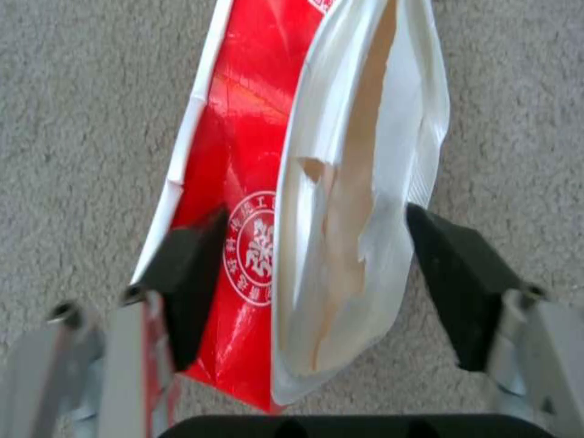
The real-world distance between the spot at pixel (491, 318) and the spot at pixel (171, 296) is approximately 9.1 centimeters.
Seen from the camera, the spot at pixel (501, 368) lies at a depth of 8.2 centimeters.
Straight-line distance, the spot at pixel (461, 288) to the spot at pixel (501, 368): 1.9 centimeters.
